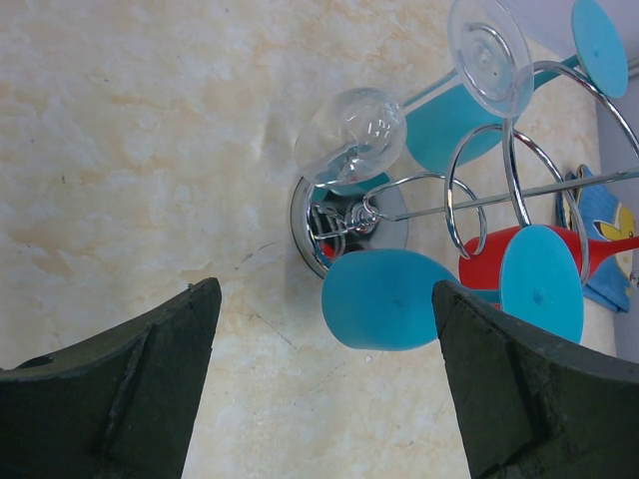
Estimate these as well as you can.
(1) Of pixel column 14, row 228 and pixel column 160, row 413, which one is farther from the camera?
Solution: pixel column 14, row 228
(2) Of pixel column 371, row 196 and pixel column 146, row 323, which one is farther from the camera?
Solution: pixel column 371, row 196
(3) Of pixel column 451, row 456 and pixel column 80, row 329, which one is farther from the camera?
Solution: pixel column 451, row 456
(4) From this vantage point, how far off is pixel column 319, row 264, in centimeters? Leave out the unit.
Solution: 40
